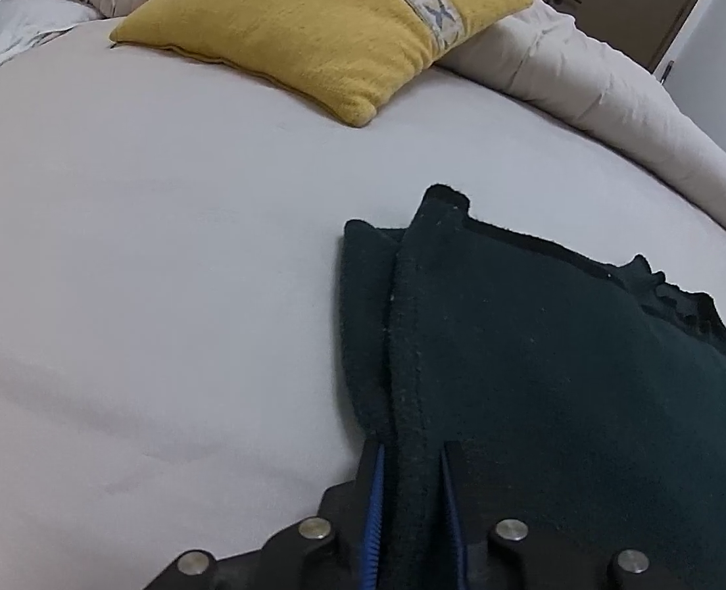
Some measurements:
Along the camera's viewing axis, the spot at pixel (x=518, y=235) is 22.4 cm out.
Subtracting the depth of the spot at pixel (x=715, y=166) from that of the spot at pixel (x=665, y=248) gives -14.9 cm.
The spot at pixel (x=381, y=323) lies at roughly 16.3 cm from the camera.
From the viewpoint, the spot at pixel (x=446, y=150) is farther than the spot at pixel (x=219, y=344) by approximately 18.7 cm.
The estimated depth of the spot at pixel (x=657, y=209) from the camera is 44.5 cm.
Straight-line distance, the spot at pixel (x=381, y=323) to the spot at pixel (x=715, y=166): 76.9 cm.
